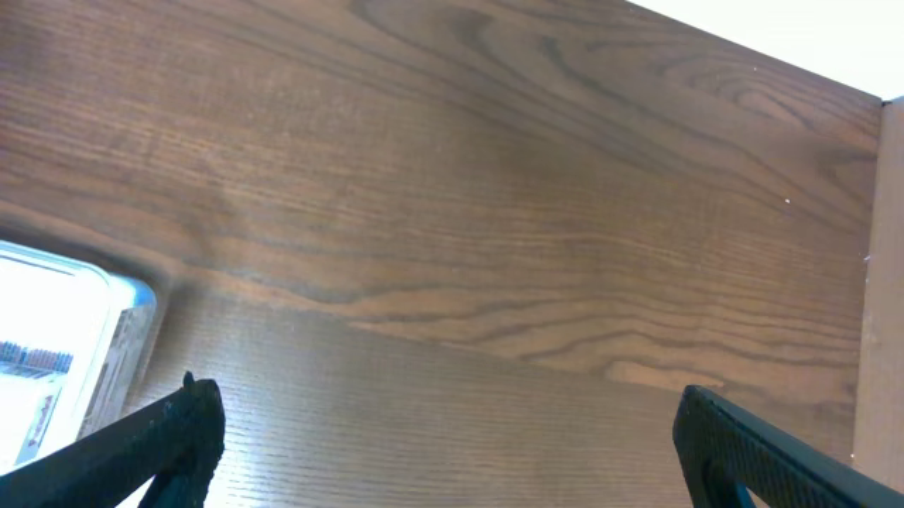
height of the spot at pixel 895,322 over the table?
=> Approximately 2.2 cm.
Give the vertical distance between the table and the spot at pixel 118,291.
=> Approximately 3.8 cm.
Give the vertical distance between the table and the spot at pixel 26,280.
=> Approximately 3.0 cm.
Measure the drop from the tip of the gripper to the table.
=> Approximately 27.0 cm.
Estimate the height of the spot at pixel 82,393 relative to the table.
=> Approximately 4.7 cm.
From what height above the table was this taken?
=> Approximately 36.5 cm.
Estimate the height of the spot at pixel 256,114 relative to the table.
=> Approximately 0.0 cm.
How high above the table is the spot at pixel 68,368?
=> Approximately 3.0 cm.
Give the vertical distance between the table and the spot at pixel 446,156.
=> Approximately 0.0 cm.
